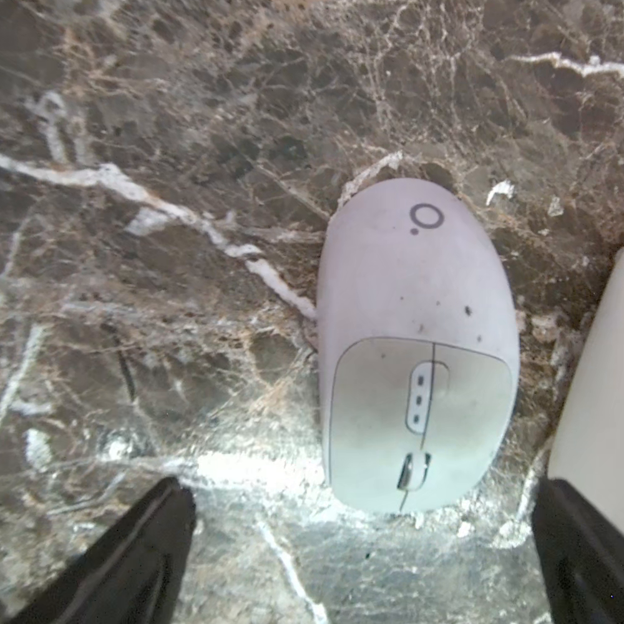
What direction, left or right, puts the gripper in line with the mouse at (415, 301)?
right
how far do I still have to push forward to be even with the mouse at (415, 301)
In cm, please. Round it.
4 centimetres
